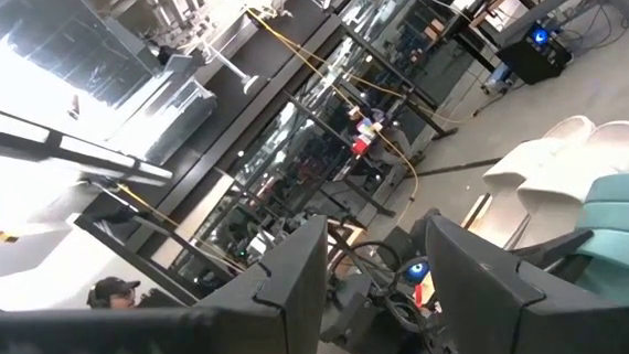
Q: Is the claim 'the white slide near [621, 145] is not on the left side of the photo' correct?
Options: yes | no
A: yes
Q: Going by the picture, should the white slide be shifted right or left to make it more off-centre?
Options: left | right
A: right
